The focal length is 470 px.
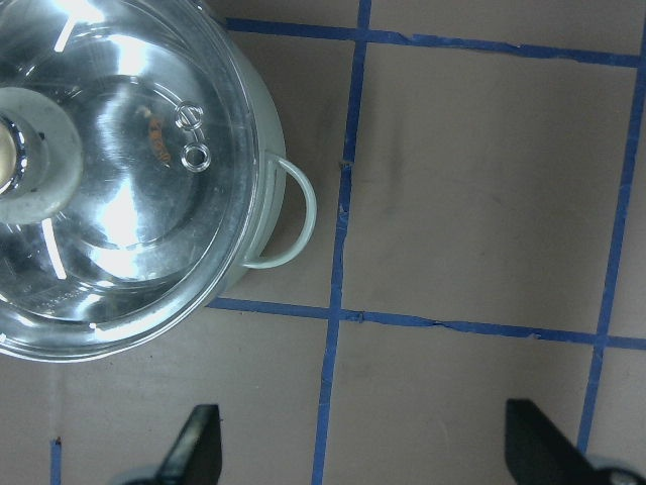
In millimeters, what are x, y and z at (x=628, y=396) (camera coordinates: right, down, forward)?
(270, 142, 418)

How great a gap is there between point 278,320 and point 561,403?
267 millimetres

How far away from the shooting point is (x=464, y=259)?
0.407 metres

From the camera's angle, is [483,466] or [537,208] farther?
[483,466]

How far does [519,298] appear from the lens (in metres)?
0.410

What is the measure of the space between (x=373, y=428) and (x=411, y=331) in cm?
9.7

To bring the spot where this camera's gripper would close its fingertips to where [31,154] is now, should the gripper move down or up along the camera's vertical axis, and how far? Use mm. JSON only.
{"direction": "up", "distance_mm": 100}

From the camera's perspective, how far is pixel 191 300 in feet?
0.933

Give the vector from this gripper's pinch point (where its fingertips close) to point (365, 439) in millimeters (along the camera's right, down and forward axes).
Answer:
(23, 123, 267)

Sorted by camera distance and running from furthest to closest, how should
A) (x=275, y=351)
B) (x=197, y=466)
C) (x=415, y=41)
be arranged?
(x=275, y=351) → (x=415, y=41) → (x=197, y=466)

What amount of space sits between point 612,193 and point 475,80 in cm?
15.2

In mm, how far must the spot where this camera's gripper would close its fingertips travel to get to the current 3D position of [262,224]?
155

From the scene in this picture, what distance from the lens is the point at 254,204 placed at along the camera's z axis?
0.906ft

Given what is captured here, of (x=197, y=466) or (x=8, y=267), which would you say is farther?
(x=8, y=267)

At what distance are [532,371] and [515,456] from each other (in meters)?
0.311

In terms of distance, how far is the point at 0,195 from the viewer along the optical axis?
213 millimetres

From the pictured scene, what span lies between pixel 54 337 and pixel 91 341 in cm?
2.5

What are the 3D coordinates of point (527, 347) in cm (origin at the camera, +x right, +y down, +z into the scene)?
(17.6, 9.6, 41.5)

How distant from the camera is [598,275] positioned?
16.00 inches

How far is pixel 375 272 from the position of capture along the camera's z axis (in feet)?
1.344

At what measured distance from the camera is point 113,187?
0.326m

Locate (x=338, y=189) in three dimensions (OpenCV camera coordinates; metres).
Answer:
(0.008, -0.043, 0.402)

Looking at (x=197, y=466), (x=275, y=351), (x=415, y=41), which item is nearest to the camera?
(x=197, y=466)

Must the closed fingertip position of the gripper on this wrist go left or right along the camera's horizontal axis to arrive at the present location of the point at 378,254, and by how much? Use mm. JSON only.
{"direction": "right", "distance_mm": 32}

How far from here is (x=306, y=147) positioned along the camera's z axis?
399mm

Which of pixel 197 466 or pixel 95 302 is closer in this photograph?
pixel 197 466

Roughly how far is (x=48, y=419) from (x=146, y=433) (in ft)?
0.302
